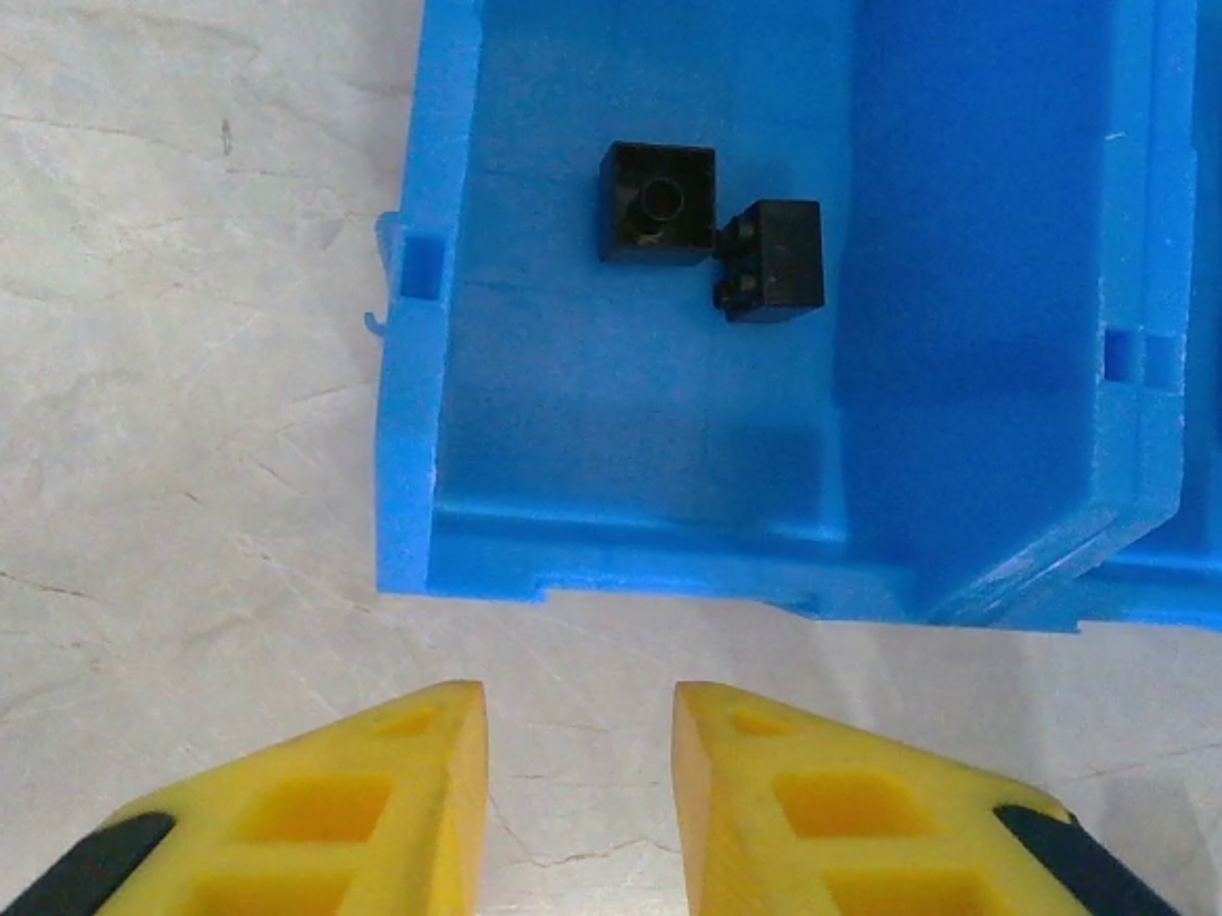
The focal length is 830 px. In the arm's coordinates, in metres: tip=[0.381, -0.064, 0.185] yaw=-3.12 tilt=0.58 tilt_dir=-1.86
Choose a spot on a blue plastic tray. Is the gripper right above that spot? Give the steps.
Blue plastic tray: at (927, 449)
Spot straight below the gripper: (487, 605)
Offset right in the image ~ 0.117 m
Offset up in the image ~ 0.037 m
Image right, in the arm's axes = (cos(yaw), sin(yaw)) = (cos(-3.12), sin(-3.12)) = (-1.000, -0.022)
Image up, in the arm's axes = (-sin(yaw), cos(yaw)) = (0.022, -1.000)
Move = offset right * image right + offset up * image up = 0.117 * (-1.000, -0.022) + 0.037 * (0.022, -1.000) = (-0.116, -0.040) m
Target = tip + move = (0.381, -0.064) + (-0.116, -0.040) = (0.265, -0.104) m
Length of the move = sqrt((-0.116)**2 + (-0.040)**2) = 0.123 m
Lined up (within 0.02 m)? 0.123 >= 0.02, so no
